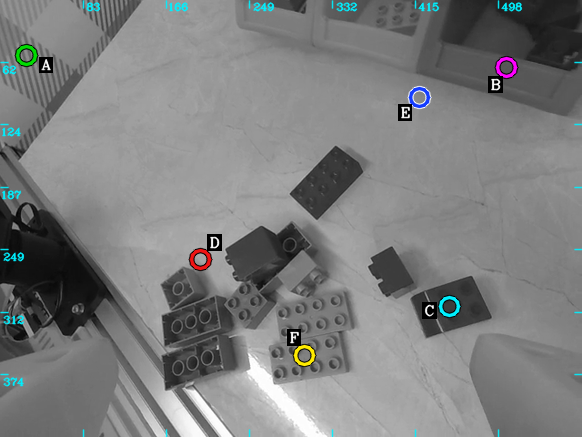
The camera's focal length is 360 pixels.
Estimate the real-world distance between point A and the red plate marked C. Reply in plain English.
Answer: The estimated distance from the red plate marked C to point A is 71.2 cm.
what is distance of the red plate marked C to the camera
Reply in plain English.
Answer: The red plate marked C appears at a camera distance of 25.6 cm.
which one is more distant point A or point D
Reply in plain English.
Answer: Between point A and point D, the greater distance from the camera belongs to point A.
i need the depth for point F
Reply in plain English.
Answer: The camera is separated from point F by 29.4 cm.
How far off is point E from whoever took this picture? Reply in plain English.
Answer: As far as I can tell, point E is 34.0 cm from the camera.
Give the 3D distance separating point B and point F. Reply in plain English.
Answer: The distance from point B to point F is 27.6 cm.
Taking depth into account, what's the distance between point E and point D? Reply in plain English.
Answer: Measured point to point, point E and point D are 27.3 cm apart.
